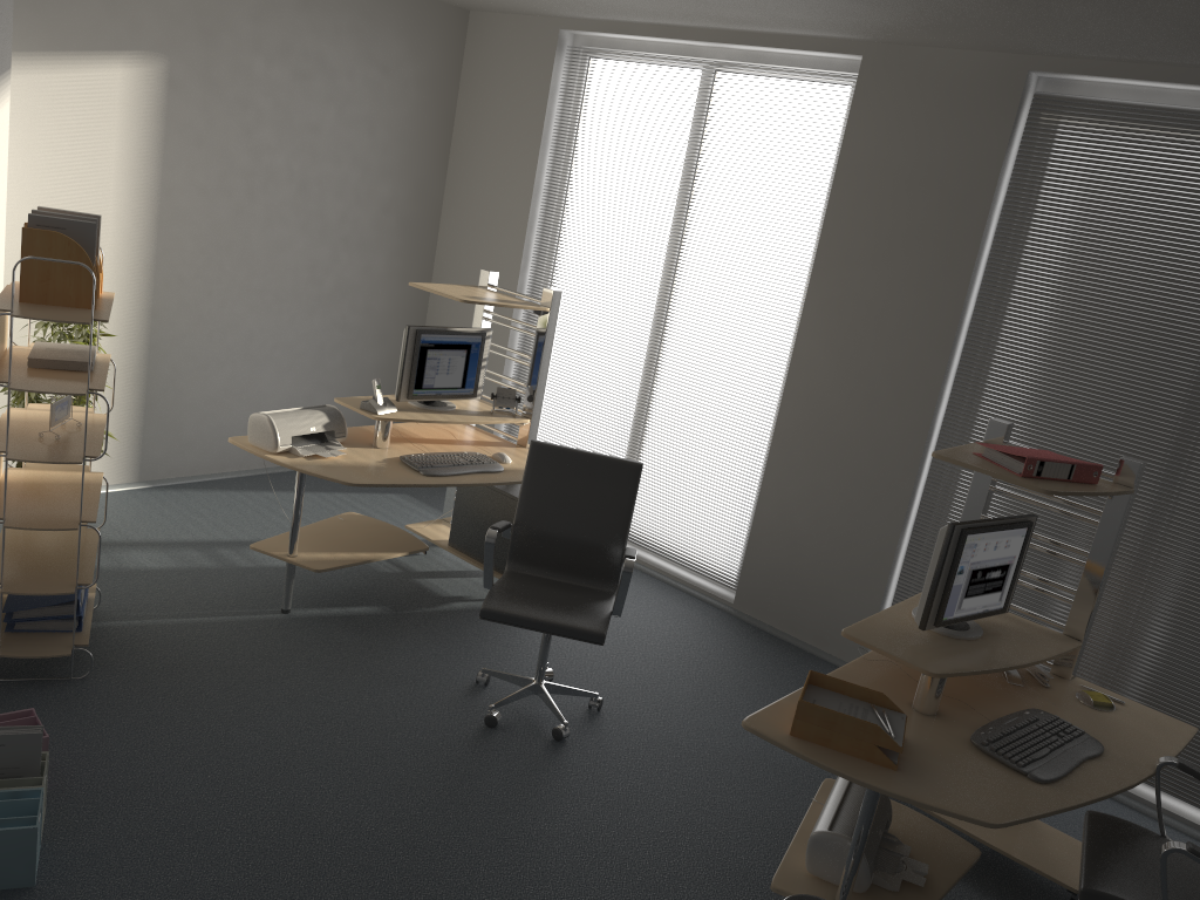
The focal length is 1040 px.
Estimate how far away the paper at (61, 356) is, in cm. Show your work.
Edges: (28, 354), (94, 359)
Actual size ~ 25.0 cm
Size in pixels = sqrt((94 - 28)**2 + (359 - 354)**2) = 66 px
Distance = focal length * actual size / size in pixels = 1040 * 25.0 / 66 = 393.9 cm
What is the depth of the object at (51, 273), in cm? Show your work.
Edges: (56, 231), (56, 306)
Actual size ~ 26.5 cm
Size in pixels = 306 - 231 = 75 px
Distance = focal length * actual size / size in pixels = 1040 * 26.5 / 75 = 367.5 cm
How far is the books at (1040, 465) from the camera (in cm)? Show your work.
Edges: (980, 455), (1101, 474)
Actual size ~ 42.0 cm
Size in pixels = sqrt((1101 - 980)**2 + (474 - 455)**2) = 122 px
Distance = focal length * actual size / size in pixels = 1040 * 42.0 / 122 = 358.0 cm
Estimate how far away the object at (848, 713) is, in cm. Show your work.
Edges: (797, 702), (903, 737)
Actual size ~ 32.8 cm
Size in pixels = sqrt((903 - 797)**2 + (737 - 702)**2) = 112 px
Distance = focal length * actual size / size in pixels = 1040 * 32.8 / 112 = 304.6 cm
